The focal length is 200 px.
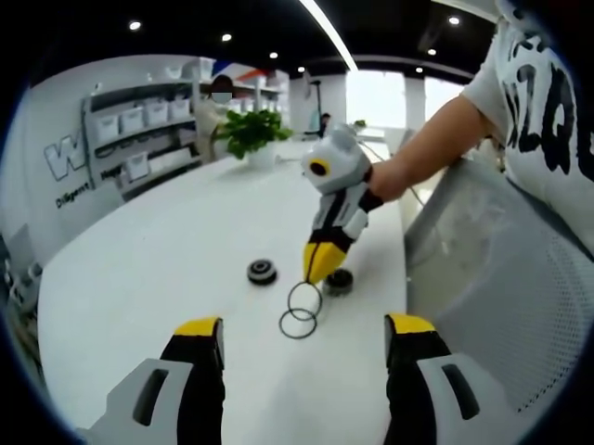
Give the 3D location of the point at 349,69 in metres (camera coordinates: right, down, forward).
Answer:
(1.197, -4.013, 3.690)

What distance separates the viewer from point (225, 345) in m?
0.185

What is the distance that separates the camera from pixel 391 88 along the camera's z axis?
3590 mm

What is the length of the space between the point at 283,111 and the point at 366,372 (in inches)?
184.06

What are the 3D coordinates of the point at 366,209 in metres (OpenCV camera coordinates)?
(0.074, -0.021, 0.220)

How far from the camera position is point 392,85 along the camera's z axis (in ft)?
11.636

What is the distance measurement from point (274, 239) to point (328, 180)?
0.565 feet

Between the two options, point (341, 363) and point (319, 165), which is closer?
point (341, 363)

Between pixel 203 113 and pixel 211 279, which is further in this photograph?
pixel 203 113

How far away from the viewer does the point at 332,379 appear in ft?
0.490

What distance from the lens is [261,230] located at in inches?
15.82

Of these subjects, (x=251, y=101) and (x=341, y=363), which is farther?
(x=251, y=101)

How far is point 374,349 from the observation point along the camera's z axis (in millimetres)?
172

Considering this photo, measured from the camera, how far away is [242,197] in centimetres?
58.0

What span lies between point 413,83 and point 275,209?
5.328m

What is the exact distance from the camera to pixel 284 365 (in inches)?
6.54

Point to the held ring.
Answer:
(305,298)

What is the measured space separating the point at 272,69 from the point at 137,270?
4.943 metres
